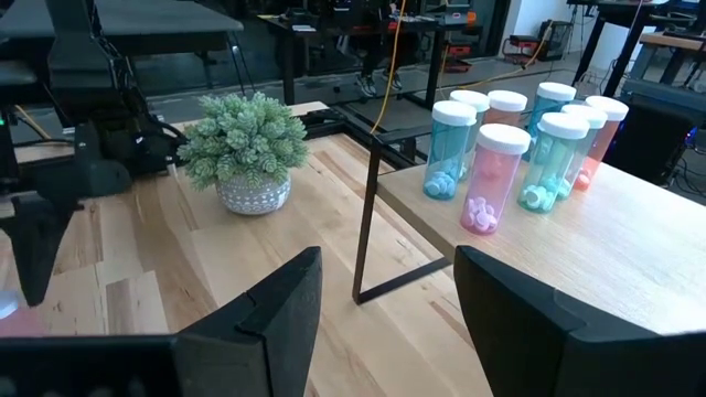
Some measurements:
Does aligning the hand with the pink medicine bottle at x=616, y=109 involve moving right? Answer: yes
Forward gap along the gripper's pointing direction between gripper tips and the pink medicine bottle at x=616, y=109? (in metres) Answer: The pink medicine bottle at x=616, y=109: 0.147 metres.
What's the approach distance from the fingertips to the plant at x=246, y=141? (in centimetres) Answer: 28.7 centimetres from the fingertips.
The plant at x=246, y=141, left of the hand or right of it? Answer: I'm going with left.
